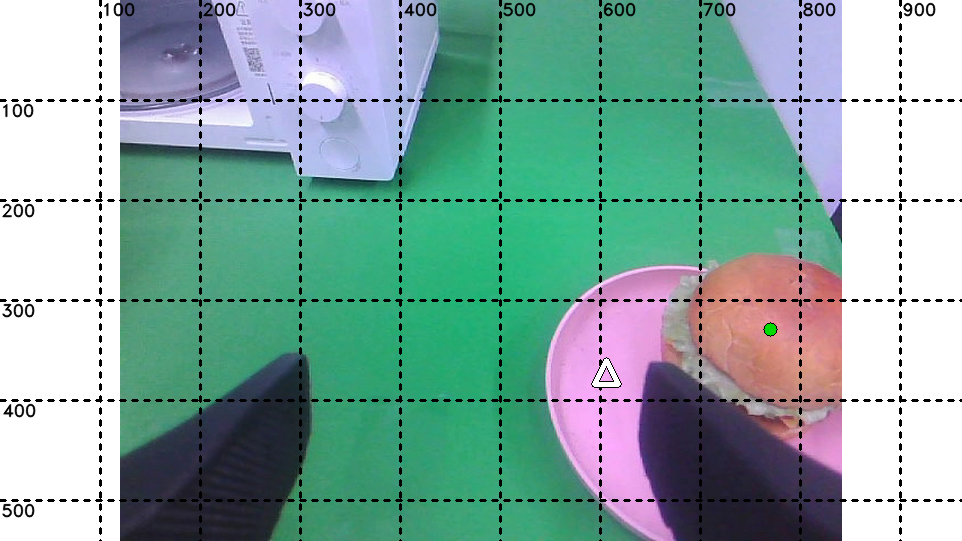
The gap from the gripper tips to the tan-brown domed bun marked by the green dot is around 25.8 centimetres.
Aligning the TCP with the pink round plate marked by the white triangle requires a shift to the right.
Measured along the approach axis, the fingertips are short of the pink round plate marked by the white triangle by 23.8 centimetres.
